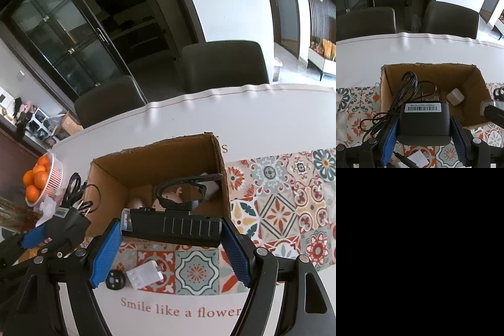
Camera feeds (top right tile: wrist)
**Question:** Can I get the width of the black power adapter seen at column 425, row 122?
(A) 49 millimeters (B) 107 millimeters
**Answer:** A

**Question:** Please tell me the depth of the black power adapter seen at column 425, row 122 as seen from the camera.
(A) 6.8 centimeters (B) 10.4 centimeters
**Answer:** B

